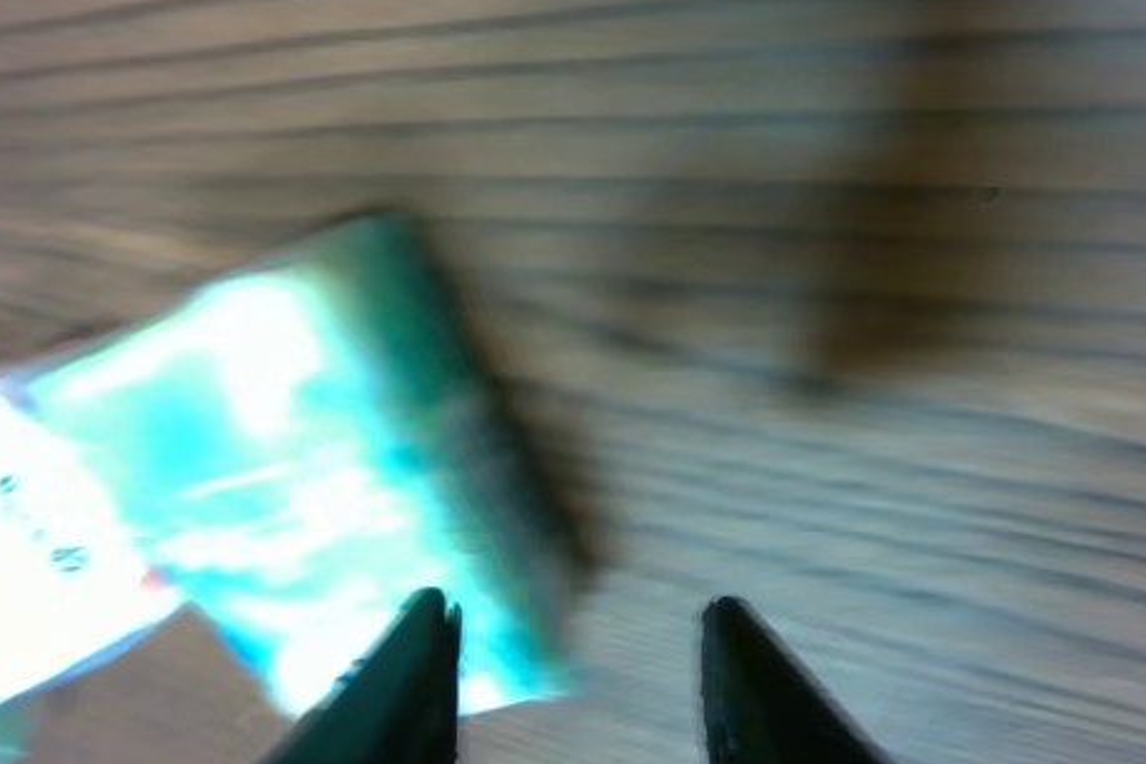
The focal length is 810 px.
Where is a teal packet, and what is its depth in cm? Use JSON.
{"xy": [285, 420], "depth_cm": 10.8}
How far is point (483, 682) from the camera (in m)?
0.119
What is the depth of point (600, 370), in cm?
12.1
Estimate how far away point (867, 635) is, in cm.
12.4
